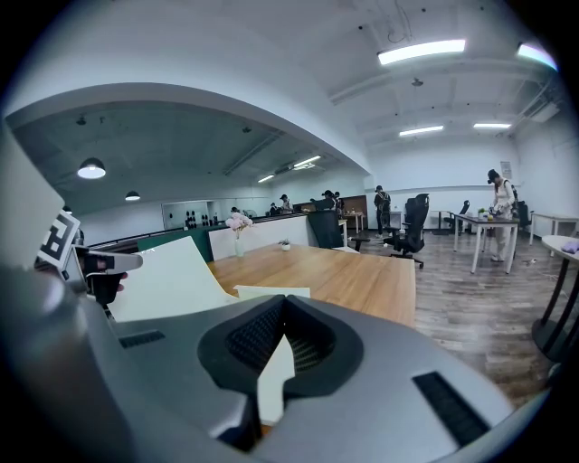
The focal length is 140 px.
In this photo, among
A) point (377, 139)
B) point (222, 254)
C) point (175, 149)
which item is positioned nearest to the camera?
point (222, 254)

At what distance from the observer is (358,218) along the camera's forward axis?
4838mm

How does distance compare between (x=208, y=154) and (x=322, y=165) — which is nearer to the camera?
(x=208, y=154)

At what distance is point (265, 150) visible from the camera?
4453 mm

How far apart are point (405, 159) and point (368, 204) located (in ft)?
6.673

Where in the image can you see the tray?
(271, 292)

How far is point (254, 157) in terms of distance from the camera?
16.234ft

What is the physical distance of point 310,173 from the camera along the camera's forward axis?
17.959 feet

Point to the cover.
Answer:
(167, 281)

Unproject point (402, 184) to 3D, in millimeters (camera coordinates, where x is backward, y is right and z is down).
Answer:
(-3648, 3777, -1422)

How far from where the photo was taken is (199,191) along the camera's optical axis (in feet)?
17.135

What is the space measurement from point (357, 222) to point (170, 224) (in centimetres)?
737.8

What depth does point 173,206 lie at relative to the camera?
4702mm

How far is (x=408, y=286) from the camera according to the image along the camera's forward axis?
35.9cm

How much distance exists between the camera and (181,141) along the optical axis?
9.747 feet

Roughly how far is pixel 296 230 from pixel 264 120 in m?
1.316

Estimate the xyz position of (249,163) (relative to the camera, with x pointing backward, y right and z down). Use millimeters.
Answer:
(-5358, -1664, -2740)

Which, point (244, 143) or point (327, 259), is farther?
point (244, 143)

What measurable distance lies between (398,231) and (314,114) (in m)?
2.281
